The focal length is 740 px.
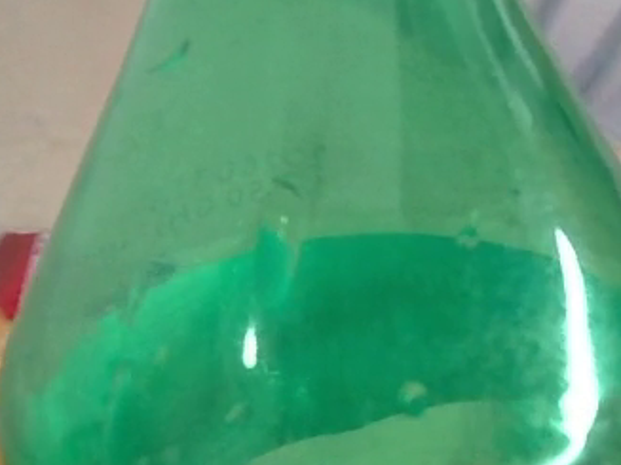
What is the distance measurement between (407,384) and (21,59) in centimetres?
56.8

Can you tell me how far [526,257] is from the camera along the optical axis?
0.056 m

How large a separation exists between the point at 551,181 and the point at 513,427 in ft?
0.065

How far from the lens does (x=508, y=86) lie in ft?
0.200

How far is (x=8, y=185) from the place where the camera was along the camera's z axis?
0.498m

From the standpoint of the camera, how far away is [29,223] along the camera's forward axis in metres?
0.487

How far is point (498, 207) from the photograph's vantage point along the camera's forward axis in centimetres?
5.7

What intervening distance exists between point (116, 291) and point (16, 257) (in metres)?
0.370

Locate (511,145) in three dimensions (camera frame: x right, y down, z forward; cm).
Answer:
(1.6, -0.7, 5.9)

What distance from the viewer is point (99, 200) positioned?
66mm

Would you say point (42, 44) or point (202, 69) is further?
point (42, 44)

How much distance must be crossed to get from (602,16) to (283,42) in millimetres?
671

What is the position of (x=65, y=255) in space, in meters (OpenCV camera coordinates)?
(-0.021, 0.002, 0.066)

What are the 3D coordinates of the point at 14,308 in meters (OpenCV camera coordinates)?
(-0.150, 0.038, 0.391)

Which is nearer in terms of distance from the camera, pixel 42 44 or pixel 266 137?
pixel 266 137

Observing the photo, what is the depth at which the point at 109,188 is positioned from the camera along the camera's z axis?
6.6 cm

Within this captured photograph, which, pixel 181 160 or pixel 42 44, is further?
pixel 42 44

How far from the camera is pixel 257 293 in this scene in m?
0.057

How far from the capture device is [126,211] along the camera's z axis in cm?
6.3
